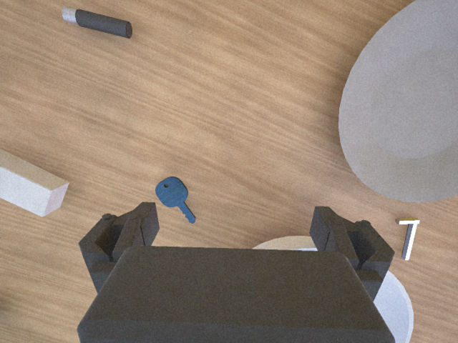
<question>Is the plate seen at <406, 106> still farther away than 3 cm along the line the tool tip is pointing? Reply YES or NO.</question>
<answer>YES.</answer>
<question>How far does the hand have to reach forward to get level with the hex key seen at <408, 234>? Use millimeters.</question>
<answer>Approx. 45 mm.</answer>
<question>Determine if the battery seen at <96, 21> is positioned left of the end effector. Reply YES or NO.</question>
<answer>YES.</answer>
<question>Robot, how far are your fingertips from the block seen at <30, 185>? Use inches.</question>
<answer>Approx. 6.6 in.</answer>
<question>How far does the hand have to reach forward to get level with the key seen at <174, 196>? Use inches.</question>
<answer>Approx. 1.9 in.</answer>
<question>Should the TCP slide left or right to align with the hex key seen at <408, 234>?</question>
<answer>Right.</answer>
